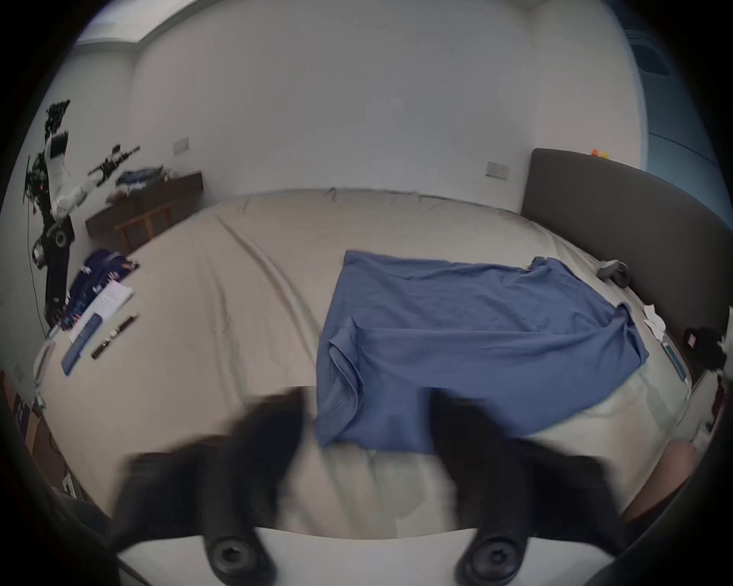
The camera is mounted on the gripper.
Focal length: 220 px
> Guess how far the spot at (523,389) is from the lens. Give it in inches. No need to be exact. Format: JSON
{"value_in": 8}
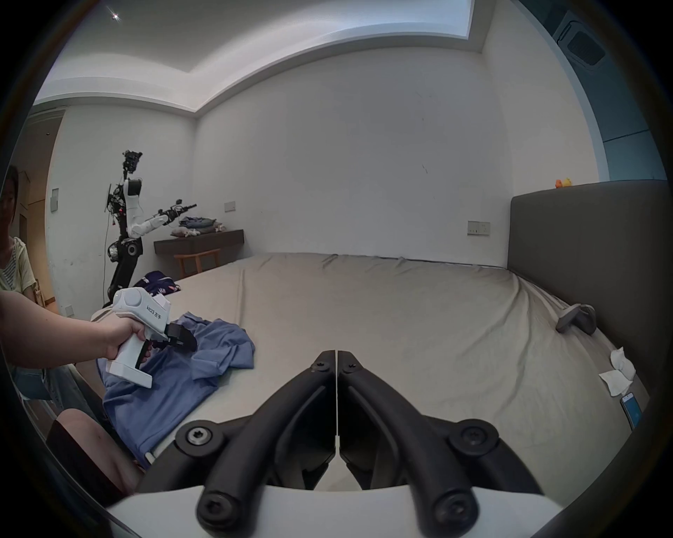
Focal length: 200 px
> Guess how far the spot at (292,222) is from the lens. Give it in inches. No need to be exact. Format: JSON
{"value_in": 63}
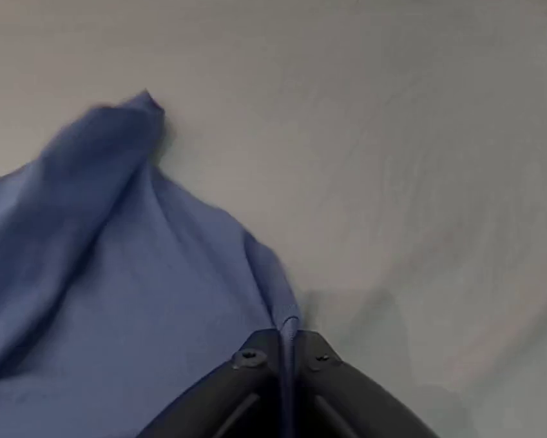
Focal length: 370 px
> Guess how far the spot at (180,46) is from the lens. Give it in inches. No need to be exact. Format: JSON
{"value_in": 10}
